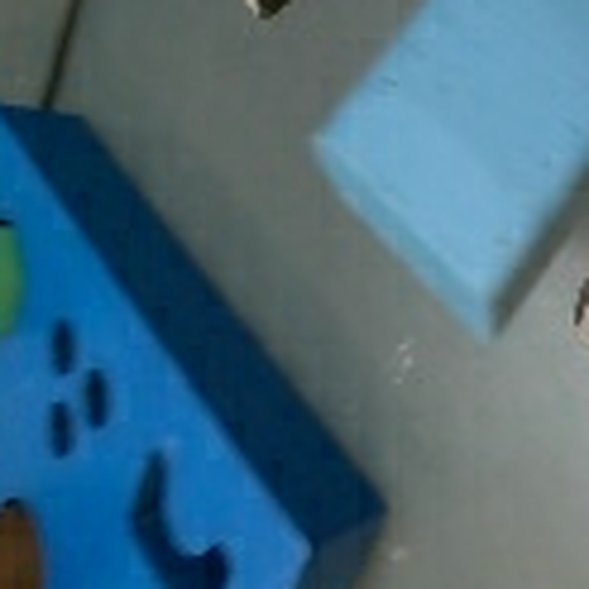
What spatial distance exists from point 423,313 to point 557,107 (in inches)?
5.07

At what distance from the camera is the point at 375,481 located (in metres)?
0.29

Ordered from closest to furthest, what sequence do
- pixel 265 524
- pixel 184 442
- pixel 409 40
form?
pixel 409 40
pixel 265 524
pixel 184 442

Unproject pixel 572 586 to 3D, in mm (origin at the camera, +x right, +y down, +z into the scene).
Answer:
(92, 72, 240)

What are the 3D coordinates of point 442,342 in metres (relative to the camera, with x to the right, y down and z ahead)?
(0.054, 0.013, 0.268)

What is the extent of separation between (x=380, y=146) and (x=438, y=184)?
0.048ft

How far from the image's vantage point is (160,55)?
360mm

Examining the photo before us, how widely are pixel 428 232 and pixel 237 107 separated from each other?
19.5 centimetres

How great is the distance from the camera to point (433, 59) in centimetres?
16.1

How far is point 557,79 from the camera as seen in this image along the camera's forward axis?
0.15 metres

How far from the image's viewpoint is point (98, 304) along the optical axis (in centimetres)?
31.2

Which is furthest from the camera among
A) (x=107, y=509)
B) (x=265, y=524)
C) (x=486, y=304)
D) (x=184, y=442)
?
(x=107, y=509)

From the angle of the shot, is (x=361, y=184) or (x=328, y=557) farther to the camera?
(x=328, y=557)

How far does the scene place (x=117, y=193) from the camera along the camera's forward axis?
1.174 ft

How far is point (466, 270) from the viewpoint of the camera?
0.470ft

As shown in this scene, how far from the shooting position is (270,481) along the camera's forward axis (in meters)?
0.26

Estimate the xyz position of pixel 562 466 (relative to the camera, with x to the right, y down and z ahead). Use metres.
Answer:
(0.089, 0.043, 0.241)

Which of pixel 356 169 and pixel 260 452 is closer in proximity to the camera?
pixel 356 169

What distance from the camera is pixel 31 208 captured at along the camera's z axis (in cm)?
34.0

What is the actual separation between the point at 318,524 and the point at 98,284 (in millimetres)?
119

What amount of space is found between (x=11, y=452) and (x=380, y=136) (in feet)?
0.84

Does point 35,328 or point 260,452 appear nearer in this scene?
point 260,452

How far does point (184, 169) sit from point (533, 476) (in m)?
0.19
